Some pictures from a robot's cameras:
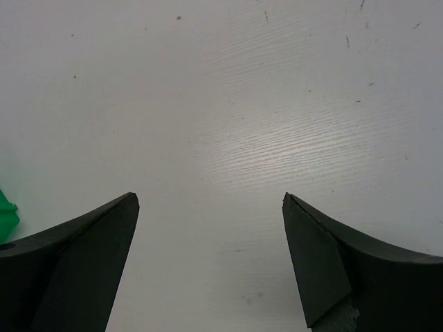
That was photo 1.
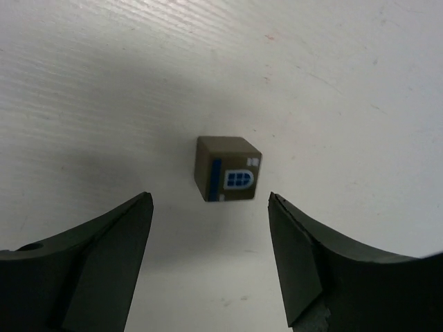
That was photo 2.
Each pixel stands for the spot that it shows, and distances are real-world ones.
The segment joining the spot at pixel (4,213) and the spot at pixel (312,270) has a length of 15.4 centimeters.
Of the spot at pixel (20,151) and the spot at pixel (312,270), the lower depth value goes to the spot at pixel (312,270).
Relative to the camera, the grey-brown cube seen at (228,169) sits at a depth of 13.9 centimeters.
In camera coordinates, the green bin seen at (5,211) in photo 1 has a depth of 44.4 centimeters.
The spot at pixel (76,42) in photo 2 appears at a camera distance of 11.9 centimeters.
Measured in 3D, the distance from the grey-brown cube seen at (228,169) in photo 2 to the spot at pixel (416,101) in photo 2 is 15.9 centimeters.
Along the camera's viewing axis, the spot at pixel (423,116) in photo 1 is 26.1 centimeters out.
